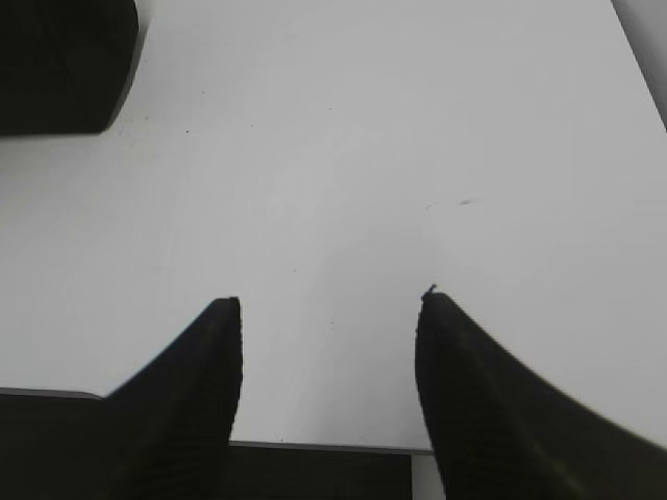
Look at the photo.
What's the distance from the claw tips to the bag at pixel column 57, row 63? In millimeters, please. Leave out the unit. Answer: 358
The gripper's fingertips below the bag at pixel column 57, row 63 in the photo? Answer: yes
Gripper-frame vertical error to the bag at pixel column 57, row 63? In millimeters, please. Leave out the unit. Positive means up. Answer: 29
